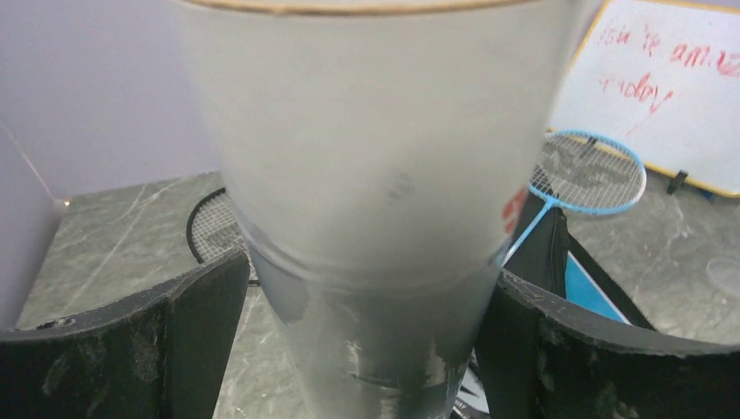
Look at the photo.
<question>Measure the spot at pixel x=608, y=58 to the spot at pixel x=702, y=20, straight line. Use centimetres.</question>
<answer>About 13.6 cm.</answer>
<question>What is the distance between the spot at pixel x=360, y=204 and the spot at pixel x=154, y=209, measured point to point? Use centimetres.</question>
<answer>About 63.6 cm.</answer>
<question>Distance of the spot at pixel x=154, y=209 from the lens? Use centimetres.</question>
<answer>About 60.4 cm.</answer>
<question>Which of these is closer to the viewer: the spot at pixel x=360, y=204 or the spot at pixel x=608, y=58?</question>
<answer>The spot at pixel x=360, y=204.</answer>
